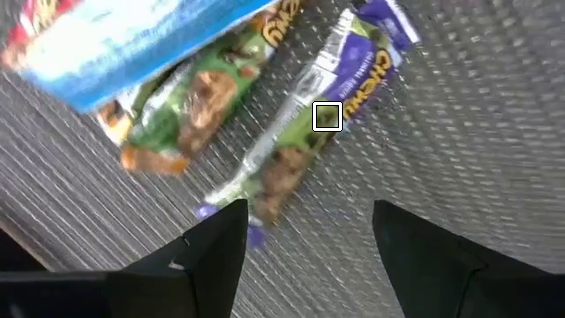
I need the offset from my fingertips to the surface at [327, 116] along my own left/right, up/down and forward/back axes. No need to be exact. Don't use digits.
Right one centimetre; up three centimetres; forward three centimetres

